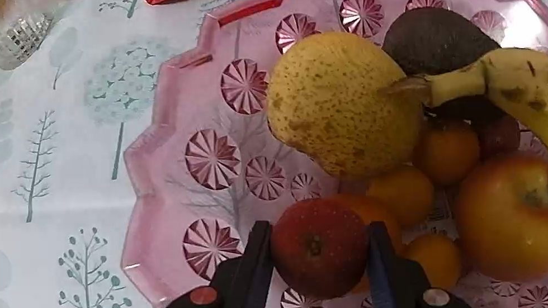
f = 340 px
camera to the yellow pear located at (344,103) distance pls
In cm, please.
13.0 cm
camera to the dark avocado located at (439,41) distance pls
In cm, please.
15.3 cm
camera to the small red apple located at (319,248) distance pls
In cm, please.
10.0 cm
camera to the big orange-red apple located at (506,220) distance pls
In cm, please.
12.7 cm
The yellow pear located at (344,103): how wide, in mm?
71 mm
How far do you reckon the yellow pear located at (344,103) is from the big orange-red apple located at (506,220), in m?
0.085 m
